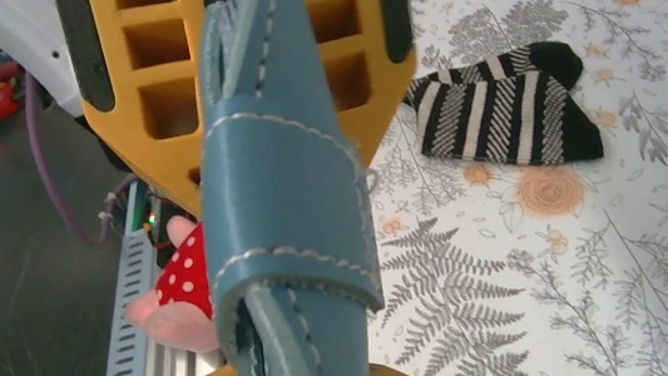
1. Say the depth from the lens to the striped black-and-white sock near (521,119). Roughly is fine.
about 40 centimeters
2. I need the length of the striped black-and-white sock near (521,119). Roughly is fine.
about 13 centimeters
